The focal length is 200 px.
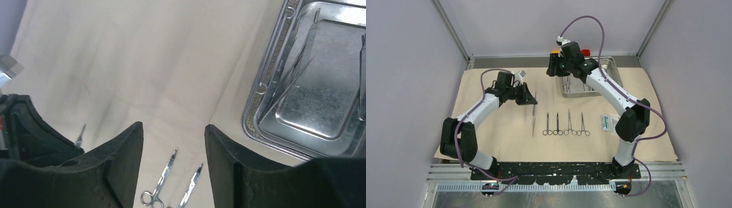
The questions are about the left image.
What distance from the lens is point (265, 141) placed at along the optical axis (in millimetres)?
274

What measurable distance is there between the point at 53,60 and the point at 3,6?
22.0 cm

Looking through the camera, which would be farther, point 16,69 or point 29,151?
point 29,151

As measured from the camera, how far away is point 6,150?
0.756ft

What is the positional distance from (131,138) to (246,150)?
2.40 inches

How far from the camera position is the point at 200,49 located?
0.37 m

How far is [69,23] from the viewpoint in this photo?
1.536 ft

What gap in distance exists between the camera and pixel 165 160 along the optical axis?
1.255 feet

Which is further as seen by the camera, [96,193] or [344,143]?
[344,143]

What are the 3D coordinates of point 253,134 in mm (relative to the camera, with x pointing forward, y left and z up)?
(279, -98, -42)

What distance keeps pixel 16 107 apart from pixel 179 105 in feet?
0.81

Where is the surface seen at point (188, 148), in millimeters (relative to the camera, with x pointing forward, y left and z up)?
(370, -10, -85)

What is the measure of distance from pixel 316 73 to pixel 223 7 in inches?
7.60

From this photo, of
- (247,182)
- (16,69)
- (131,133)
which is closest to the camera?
(247,182)

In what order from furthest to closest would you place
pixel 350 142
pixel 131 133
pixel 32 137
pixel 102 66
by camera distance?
1. pixel 102 66
2. pixel 350 142
3. pixel 32 137
4. pixel 131 133

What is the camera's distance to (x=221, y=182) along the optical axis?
0.312ft

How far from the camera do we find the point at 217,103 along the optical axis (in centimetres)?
35.9

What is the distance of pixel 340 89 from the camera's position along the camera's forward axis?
0.984 ft

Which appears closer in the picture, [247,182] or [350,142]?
[247,182]

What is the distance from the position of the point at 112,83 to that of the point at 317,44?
0.39 meters

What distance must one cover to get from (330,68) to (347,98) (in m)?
0.05

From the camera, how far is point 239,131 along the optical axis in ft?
1.14

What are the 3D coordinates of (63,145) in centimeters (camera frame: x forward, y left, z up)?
(28.0, 17.5, -6.1)
